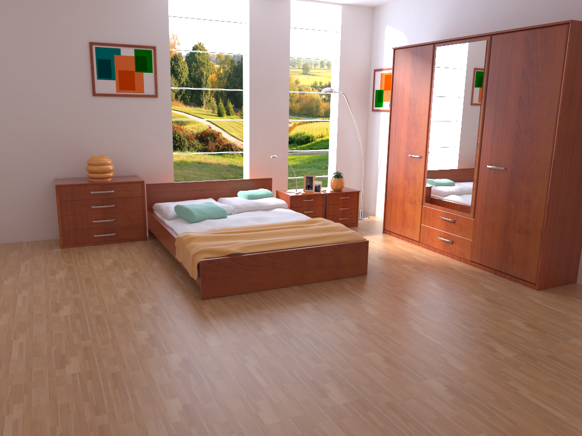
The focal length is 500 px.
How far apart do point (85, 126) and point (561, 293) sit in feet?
15.0

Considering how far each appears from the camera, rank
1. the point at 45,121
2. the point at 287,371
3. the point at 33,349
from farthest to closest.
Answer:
the point at 45,121
the point at 33,349
the point at 287,371

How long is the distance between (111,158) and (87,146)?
0.83 ft

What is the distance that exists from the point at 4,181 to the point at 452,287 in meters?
4.23

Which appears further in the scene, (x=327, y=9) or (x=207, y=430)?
(x=327, y=9)

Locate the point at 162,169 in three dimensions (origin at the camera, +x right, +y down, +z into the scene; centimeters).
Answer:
(-141, -53, 551)

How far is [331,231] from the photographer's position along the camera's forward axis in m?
4.32

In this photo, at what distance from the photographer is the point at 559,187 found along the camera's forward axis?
3.79 meters

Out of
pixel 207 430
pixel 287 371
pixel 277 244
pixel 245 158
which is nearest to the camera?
pixel 207 430

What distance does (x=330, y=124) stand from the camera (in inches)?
256

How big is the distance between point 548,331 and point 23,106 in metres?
4.83

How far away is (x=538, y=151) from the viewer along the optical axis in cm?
382

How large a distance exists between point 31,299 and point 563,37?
420 centimetres

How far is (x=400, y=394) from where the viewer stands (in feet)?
8.07

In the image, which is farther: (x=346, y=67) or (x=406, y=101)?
(x=346, y=67)

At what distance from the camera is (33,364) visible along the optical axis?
269 centimetres

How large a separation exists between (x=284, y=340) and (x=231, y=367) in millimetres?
435

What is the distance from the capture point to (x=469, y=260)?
4.55m

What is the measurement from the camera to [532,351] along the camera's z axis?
9.63 ft

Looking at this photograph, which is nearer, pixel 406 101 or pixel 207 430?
pixel 207 430

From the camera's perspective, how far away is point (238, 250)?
3729mm

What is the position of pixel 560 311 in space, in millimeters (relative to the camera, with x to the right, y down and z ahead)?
(1877, 656, 3516)

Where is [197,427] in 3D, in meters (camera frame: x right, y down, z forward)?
(-0.40, 0.91, 2.18)
